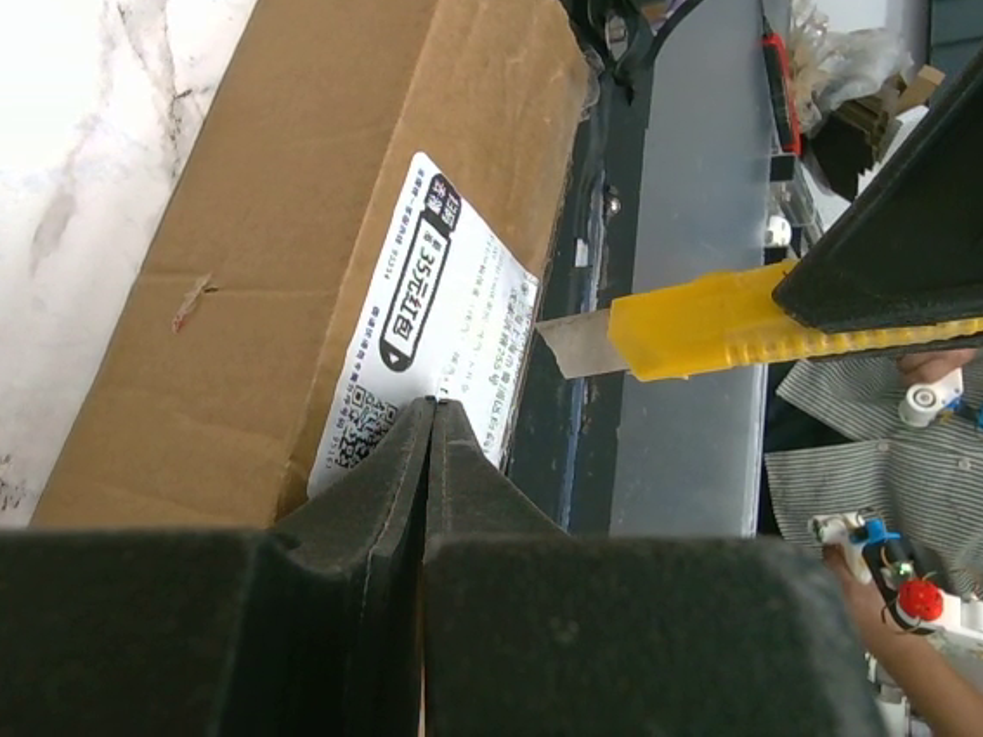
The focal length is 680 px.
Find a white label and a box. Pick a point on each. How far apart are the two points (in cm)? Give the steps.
White label: pixel (446, 321), depth ≈ 15.4 cm
Box: pixel (408, 51), depth ≈ 14.5 cm
Gap in the image plane ≈ 5.8 cm
Depth gap = 15.4 − 14.5 = 0.9 cm
Total distance = √(gap in the image plane² + depth gap²) = √(5.8² + 0.9²) = 5.9 cm
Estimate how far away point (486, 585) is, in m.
0.032
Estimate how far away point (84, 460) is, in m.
0.150
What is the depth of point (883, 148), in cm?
159.4
